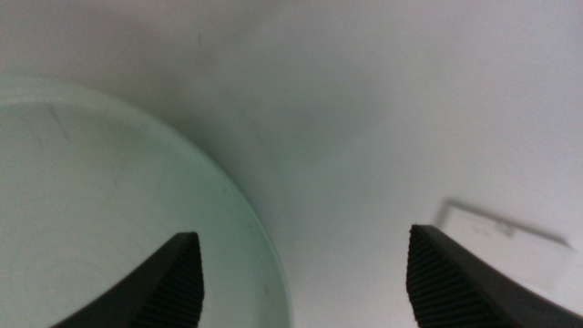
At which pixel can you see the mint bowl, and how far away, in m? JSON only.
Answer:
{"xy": [100, 219], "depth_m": 0.181}

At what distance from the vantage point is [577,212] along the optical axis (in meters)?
0.161

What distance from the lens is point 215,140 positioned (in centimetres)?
16.6

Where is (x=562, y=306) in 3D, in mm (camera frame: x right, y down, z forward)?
(116, 59, 172)

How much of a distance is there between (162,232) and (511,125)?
149 mm

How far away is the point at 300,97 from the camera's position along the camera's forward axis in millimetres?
164

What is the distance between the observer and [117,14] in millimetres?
163

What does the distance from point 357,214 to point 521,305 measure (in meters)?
0.090

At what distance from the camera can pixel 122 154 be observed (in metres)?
0.175

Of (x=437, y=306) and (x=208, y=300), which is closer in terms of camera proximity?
(x=437, y=306)

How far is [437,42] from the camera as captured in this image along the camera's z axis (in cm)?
15.5

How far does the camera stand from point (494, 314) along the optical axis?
3.22 inches

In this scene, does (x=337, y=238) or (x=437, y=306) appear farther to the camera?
(x=337, y=238)

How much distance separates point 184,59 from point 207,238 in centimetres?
7.6

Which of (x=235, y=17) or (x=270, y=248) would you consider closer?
(x=235, y=17)

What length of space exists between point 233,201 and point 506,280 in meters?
0.106

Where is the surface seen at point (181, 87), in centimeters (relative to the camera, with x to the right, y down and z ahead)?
(-4.2, -3.2, 16.7)

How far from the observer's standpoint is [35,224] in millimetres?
182
